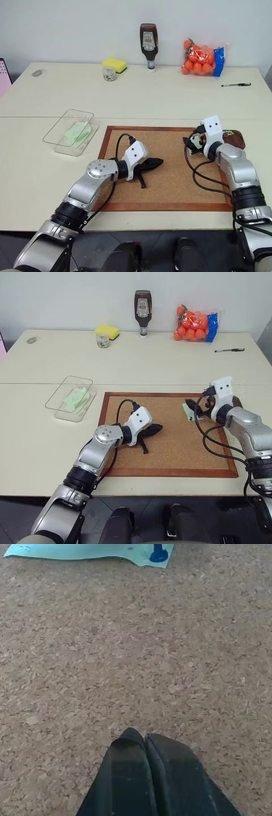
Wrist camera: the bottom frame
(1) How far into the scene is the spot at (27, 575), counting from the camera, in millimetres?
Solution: about 174 mm
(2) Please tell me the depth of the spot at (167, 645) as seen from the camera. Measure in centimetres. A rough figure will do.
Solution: about 14 cm
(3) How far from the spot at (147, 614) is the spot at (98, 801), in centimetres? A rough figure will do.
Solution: about 9 cm
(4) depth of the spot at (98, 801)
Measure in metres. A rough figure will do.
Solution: about 0.07 m
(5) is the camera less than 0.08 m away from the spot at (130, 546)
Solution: no
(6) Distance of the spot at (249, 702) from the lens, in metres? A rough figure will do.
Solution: about 0.12 m
